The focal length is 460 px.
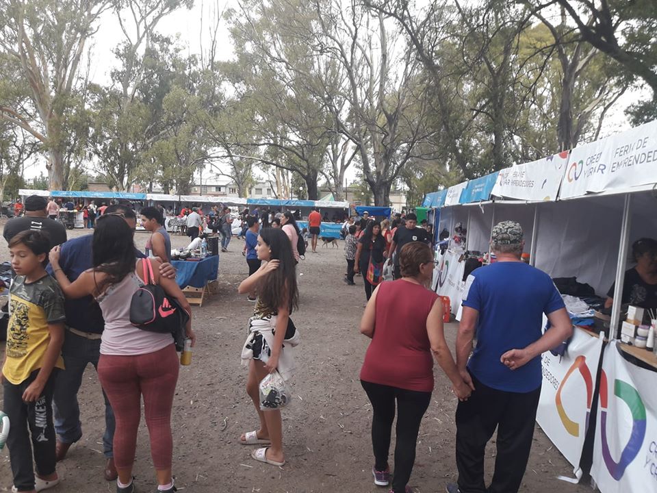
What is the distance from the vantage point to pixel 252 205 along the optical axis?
33.5m

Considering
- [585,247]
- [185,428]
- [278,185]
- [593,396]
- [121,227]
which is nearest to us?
[121,227]

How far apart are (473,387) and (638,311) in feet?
4.64

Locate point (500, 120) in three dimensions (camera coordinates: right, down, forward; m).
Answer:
(5.36, -3.93, 14.40)

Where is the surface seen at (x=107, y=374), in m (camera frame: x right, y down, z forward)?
(-1.19, 0.69, 2.48)

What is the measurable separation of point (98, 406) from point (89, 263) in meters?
1.87

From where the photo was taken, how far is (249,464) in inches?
131

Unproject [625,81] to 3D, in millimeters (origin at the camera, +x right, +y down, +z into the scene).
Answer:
(7195, -3999, 11180)

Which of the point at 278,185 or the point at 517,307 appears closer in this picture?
the point at 517,307

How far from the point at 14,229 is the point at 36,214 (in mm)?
321

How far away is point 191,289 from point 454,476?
633 cm

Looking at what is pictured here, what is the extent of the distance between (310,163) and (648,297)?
86.9 ft

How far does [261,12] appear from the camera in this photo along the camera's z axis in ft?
68.9

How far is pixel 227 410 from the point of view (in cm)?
422

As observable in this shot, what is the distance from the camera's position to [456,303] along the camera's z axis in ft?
26.8

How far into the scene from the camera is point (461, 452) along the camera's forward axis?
9.05ft

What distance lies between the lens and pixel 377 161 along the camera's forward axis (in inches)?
961

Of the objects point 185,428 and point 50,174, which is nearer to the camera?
point 185,428

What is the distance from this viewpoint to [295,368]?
17.8 ft

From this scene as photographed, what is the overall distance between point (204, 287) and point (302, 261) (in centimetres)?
727

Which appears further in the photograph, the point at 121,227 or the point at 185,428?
the point at 185,428

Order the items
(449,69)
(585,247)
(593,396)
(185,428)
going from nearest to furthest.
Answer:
(593,396) → (185,428) → (585,247) → (449,69)

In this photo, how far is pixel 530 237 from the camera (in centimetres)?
826
